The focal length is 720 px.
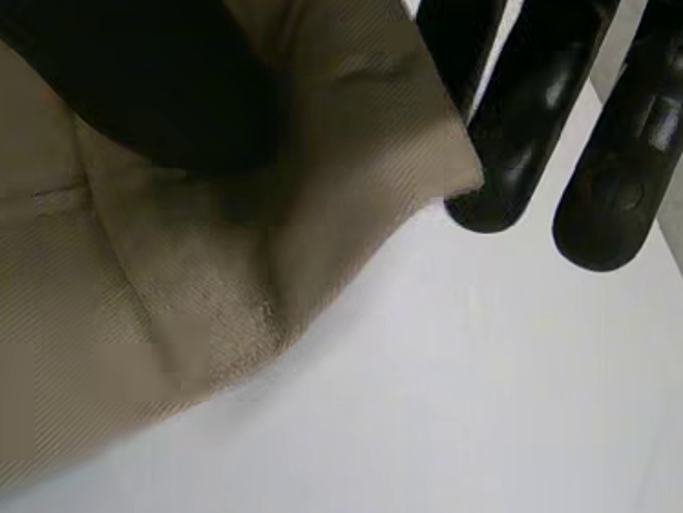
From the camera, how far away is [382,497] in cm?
22.6

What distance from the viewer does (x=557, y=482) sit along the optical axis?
323mm

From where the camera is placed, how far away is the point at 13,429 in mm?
147

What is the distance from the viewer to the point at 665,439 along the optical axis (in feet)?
1.499

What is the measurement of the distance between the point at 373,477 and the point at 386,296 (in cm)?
6.4

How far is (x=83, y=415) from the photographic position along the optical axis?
0.155 meters

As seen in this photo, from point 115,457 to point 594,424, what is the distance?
28.2 cm

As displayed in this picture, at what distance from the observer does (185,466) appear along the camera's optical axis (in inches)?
6.90

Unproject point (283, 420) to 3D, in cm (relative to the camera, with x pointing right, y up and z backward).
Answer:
(-1.6, -4.6, -20.3)

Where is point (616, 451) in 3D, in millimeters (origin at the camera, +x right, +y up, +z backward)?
(150, -107, -386)

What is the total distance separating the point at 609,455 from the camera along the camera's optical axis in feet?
1.239

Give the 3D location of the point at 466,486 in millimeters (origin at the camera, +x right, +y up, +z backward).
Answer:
(46, -85, -264)

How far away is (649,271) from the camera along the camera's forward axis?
0.543 m

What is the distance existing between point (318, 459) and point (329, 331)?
40mm

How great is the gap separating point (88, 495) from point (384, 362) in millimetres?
114

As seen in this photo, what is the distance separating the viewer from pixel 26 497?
0.481ft
